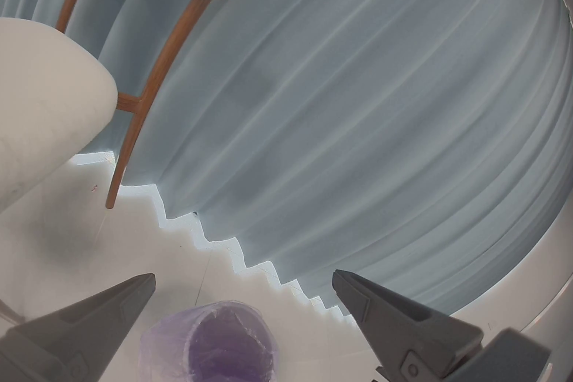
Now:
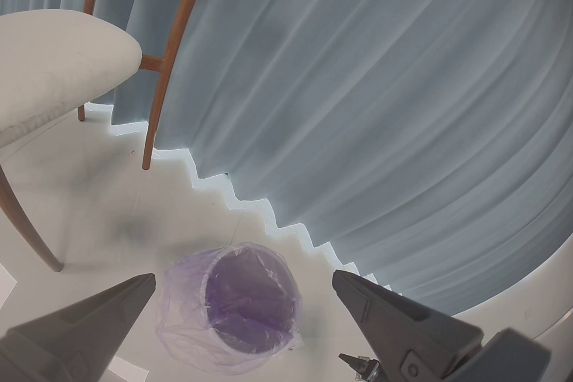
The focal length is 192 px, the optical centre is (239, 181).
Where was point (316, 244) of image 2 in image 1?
[283, 281]
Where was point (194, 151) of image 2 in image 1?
[162, 189]
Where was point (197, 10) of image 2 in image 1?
[184, 45]
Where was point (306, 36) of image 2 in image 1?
[294, 90]
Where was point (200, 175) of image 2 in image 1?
[169, 216]
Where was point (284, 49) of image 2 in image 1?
[271, 102]
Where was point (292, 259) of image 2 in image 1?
[260, 298]
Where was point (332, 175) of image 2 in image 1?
[303, 221]
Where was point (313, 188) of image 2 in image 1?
[283, 232]
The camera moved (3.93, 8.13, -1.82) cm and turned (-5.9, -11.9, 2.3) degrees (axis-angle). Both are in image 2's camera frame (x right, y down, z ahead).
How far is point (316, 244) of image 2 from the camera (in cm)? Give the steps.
In image 1: (283, 281)
Lens distortion: too large to triangulate
Estimated depth ≈ 80.8 cm
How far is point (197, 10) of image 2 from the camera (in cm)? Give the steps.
In image 1: (184, 45)
Lens distortion: too large to triangulate
Estimated depth ≈ 34.8 cm
